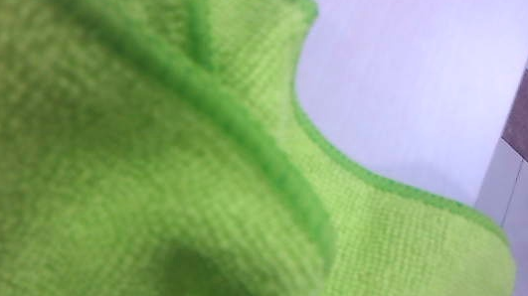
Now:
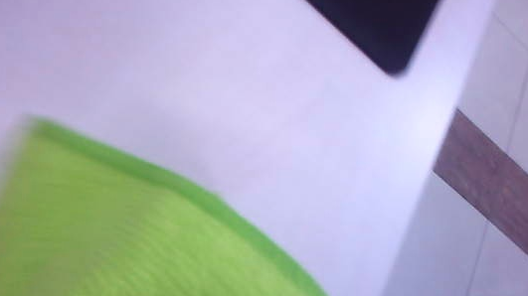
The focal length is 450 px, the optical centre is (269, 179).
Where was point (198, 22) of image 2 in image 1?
out of view
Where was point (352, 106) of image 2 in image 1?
out of view
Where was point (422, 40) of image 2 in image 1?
out of view
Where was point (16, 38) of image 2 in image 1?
out of view
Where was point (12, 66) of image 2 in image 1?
out of view
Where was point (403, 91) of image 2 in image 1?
out of view
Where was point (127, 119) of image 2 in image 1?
out of view
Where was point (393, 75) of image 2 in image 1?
out of view
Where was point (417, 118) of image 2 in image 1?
out of view
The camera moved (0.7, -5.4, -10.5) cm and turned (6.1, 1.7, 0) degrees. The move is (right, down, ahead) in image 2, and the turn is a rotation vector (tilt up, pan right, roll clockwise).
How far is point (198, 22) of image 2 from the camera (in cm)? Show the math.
Match in image 1: out of view, so can't triangulate
Depth by eye: about 24.8 cm
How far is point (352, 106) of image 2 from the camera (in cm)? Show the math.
Match in image 1: out of view, so can't triangulate
Depth by eye: about 28.5 cm
